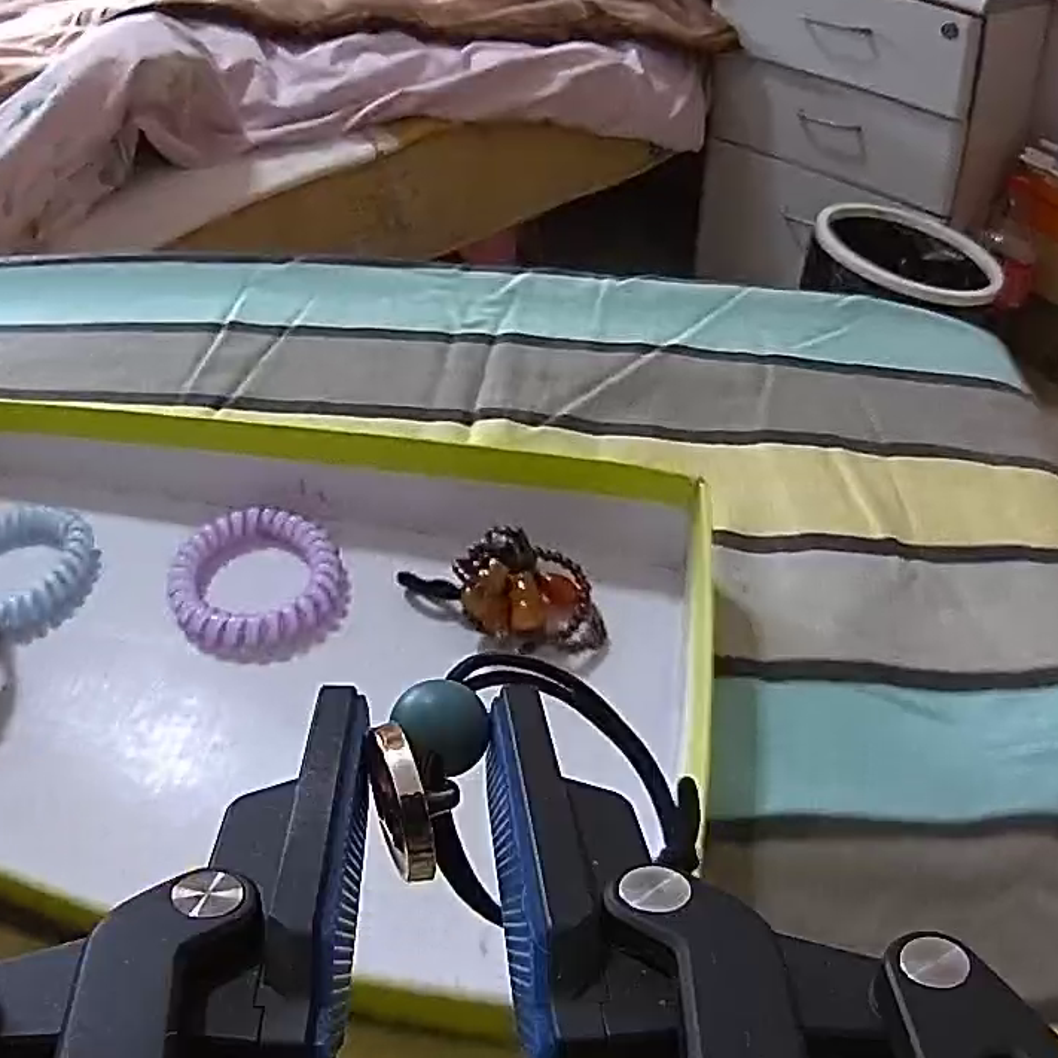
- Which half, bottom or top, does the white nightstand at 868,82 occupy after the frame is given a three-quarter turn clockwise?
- top
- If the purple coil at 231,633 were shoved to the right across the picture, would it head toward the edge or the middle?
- the middle
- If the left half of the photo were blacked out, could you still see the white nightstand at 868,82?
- yes
